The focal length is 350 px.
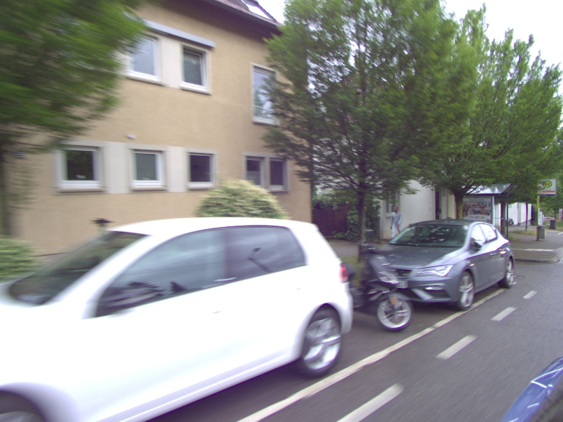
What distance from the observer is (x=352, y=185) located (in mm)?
10236

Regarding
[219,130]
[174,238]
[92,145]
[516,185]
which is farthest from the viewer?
[516,185]

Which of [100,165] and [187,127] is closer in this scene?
[100,165]

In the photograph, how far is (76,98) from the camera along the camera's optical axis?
11.8 ft

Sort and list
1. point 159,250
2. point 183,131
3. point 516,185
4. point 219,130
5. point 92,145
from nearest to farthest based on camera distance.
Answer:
point 159,250 < point 92,145 < point 183,131 < point 219,130 < point 516,185

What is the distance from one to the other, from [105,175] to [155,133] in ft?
5.57

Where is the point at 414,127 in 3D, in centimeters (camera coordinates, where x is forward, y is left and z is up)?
(847, -311, 190)

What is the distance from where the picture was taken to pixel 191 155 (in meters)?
11.8

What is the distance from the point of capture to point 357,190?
964 cm

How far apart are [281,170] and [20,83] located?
1026 centimetres

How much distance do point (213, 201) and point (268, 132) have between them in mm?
4484

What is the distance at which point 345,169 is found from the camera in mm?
7874

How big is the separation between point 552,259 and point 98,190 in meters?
13.8

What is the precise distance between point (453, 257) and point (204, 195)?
4.13 metres

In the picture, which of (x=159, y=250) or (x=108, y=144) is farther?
(x=108, y=144)

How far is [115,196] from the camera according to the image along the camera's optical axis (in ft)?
26.8

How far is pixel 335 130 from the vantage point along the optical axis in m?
9.46

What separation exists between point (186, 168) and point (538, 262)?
11527 millimetres

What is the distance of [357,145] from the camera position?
25.8 ft

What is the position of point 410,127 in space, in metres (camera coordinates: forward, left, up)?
(9.01, -3.21, 2.01)

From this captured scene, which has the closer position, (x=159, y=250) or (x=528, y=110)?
(x=159, y=250)

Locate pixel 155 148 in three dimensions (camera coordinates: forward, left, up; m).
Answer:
(8.90, 3.26, 1.57)

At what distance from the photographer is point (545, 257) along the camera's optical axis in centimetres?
1217
